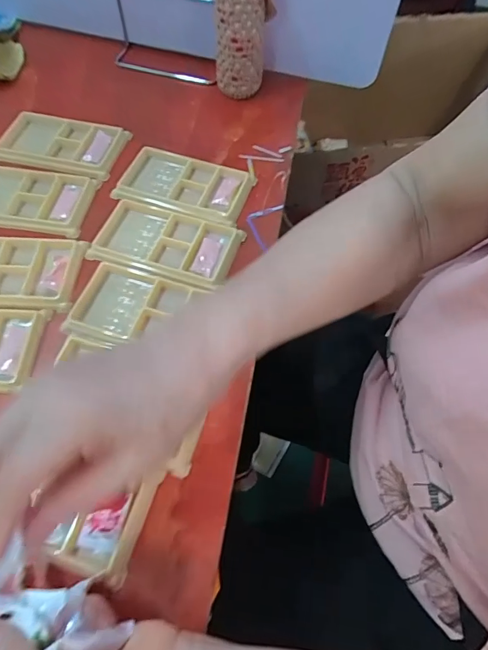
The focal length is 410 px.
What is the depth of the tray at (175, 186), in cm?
44.4
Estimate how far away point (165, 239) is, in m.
0.400
